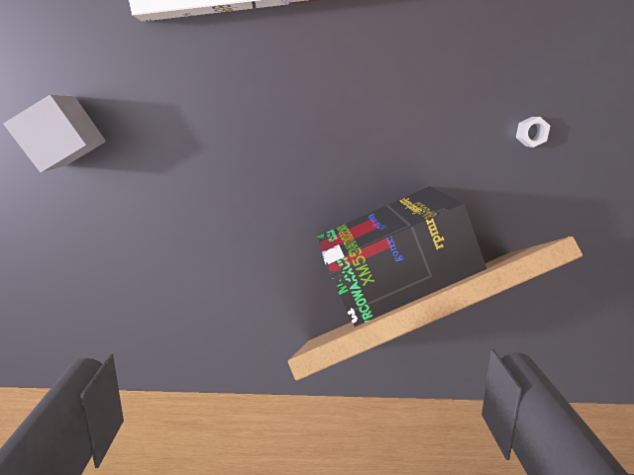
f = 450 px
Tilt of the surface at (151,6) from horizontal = 2 deg
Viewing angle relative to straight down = 17 deg
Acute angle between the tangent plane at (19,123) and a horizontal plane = 0 deg
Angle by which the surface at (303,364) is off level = 25 deg
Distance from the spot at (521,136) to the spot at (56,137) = 8.4 inches
